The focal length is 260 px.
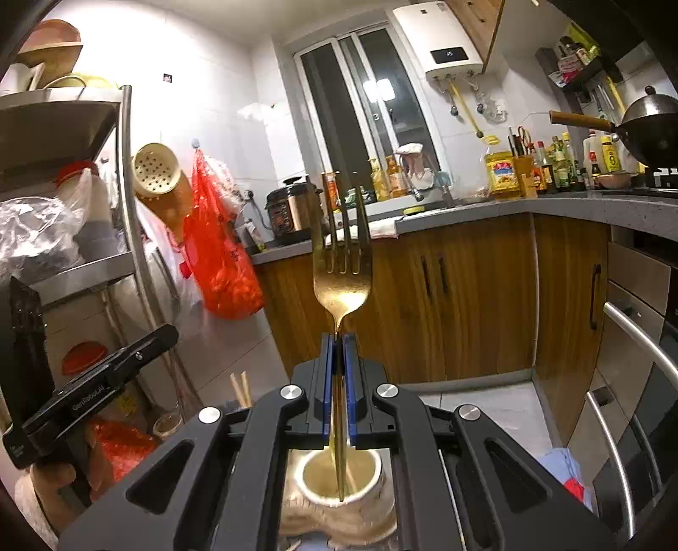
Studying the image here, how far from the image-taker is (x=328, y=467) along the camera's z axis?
0.707 feet

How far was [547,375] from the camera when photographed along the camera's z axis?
0.661m

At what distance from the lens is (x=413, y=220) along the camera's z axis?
856 millimetres

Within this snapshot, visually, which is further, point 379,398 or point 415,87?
point 415,87

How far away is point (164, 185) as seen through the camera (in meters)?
0.764

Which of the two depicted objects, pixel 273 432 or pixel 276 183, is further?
pixel 276 183

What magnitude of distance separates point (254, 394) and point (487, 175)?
5.188ft

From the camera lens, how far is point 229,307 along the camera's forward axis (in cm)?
90.3

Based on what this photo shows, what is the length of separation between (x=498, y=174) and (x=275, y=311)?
1267 millimetres

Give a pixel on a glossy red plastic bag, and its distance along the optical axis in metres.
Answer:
(220, 254), 0.878 metres

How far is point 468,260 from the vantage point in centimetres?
84.4

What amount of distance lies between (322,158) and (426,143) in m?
0.699

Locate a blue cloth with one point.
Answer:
(564, 471)

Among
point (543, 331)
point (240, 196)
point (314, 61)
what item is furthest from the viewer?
point (314, 61)

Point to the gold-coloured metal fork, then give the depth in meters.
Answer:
[342,271], 0.132 meters

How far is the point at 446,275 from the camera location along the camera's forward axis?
0.887 metres

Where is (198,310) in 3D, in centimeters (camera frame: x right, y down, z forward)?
(-43.4, 10.1, 74.2)

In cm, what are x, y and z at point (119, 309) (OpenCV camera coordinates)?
(-64.3, 9.2, 57.6)

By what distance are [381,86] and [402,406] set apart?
6.107 feet

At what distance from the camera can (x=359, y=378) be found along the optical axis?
0.280 feet
